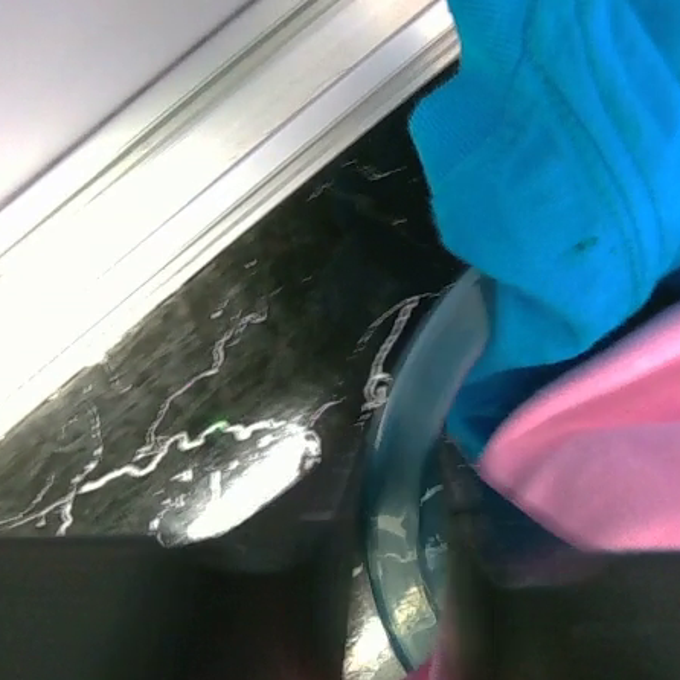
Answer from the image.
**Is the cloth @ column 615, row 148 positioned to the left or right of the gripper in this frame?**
Right

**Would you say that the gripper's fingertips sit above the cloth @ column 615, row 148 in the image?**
No

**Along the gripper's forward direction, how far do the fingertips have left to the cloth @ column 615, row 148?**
1 inch

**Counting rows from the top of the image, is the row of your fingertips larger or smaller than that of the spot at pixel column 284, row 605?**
Smaller

